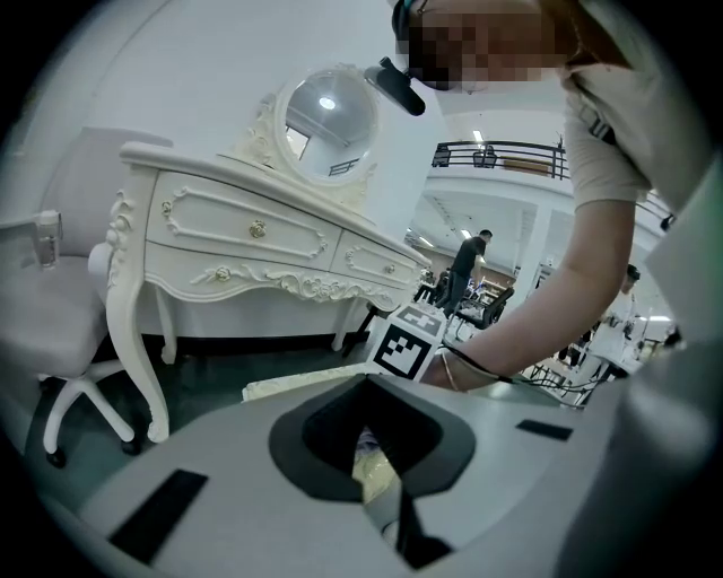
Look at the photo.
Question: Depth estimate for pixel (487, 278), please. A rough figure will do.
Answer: It's 5563mm away.

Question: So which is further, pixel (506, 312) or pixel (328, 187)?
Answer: The more distant is pixel (506, 312).

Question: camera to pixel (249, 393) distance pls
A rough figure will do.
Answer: It's about 232mm away.

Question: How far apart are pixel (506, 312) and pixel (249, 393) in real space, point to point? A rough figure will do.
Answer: roughly 2810mm

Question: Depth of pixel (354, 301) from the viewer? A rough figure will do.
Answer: I'd say 1048mm.

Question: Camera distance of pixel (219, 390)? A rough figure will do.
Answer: 532mm, roughly.

